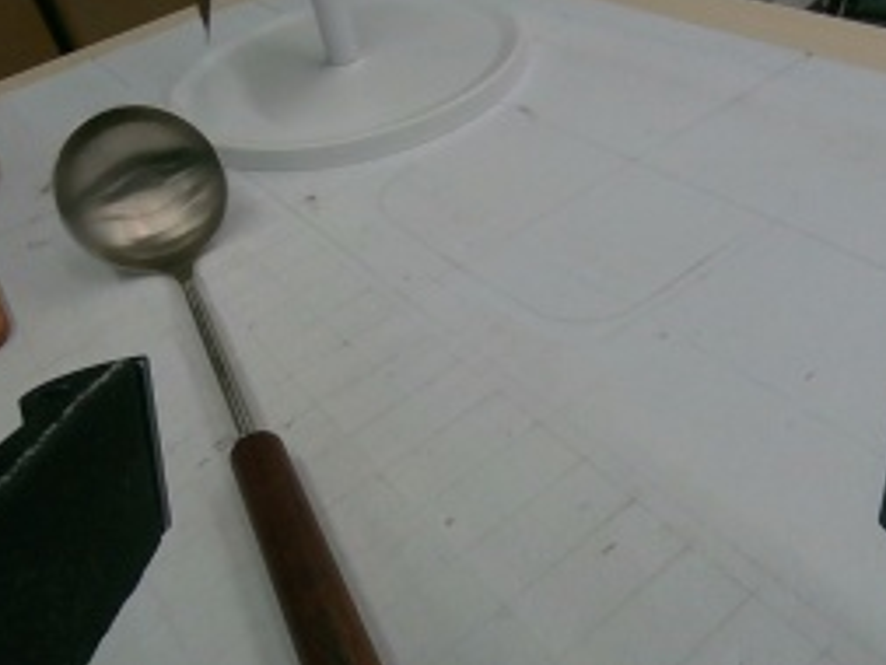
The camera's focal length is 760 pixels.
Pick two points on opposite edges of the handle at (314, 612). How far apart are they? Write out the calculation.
Physical span ≈ 1.6 cm
Opposite edges: (289, 624), (350, 597)
Span in the image = √((350 - 289)² + (624 - 597)²) = 67 px
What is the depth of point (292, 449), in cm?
24.5
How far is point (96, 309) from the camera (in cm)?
31.9
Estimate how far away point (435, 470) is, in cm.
23.0
